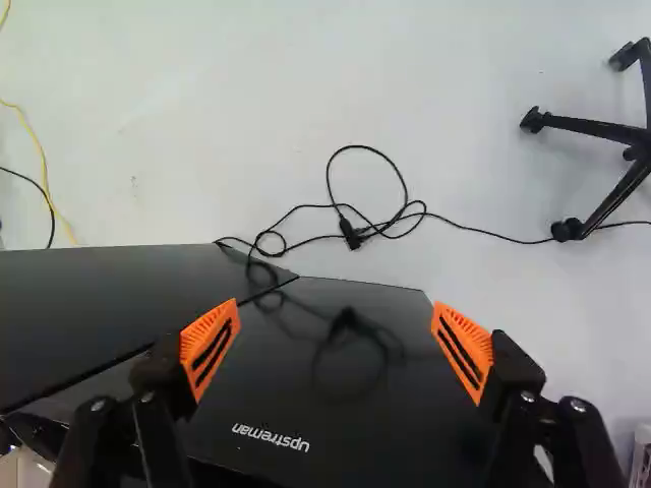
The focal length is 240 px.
Prompt: Quick one: depth of point (586,214)?
[A] 30.7 inches [B] 19.2 inches
Response: A

Prompt: Would point (468,273) be farther from the viewpoint than point (126,384)?
[A] Yes [B] No
Response: A

Prompt: Which is nearer in depth, point (342,398) or point (512,28)?
[A] point (512,28) [B] point (342,398)
Response: B

Prompt: I'd like the distance from the camera to point (551,444).
[A] 2.2 inches [B] 7.2 inches [C] 4.0 inches
Response: C

Prompt: Depth estimate for point (371,36), please.
[A] 17.0 inches [B] 8.4 inches [C] 34.2 inches
Response: C

Prompt: Measure the straight-line distance from point (371,36) to point (512,28).
[A] 39.5 inches [B] 4.1 inches [C] 8.7 inches [D] 18.5 inches
Response: D

Prompt: Now find how far point (126,384) is from point (468,273).
[A] 62.9 inches [B] 36.7 inches [C] 21.4 inches [D] 107.7 inches
Response: B

